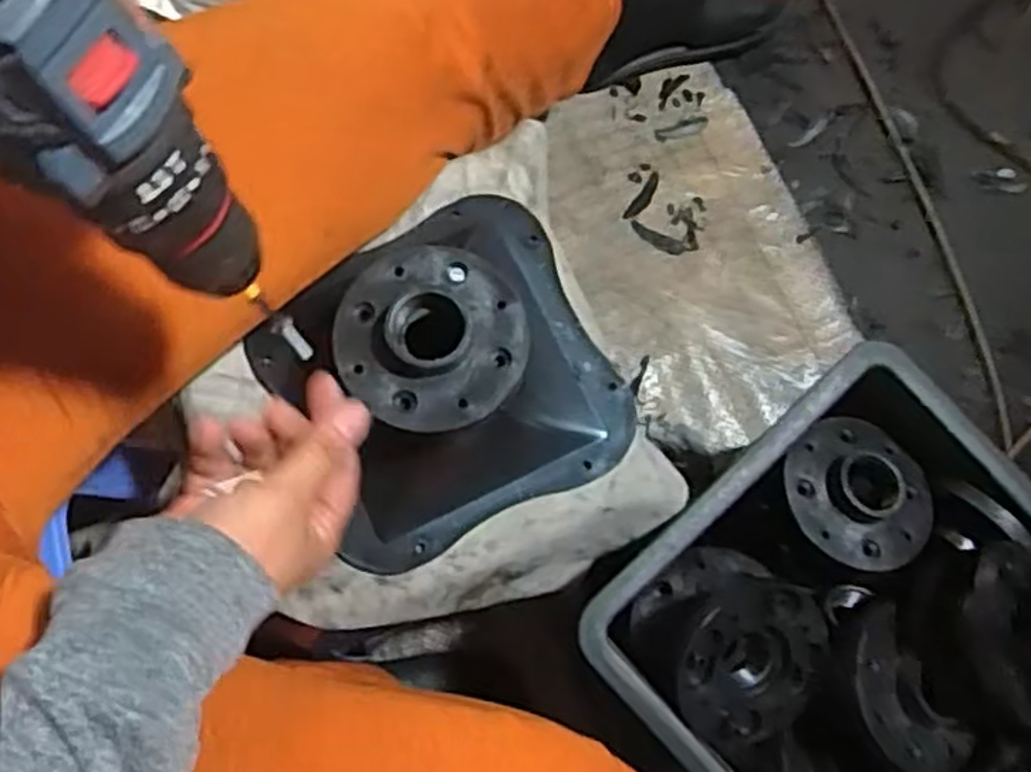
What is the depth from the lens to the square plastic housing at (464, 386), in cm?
46.8
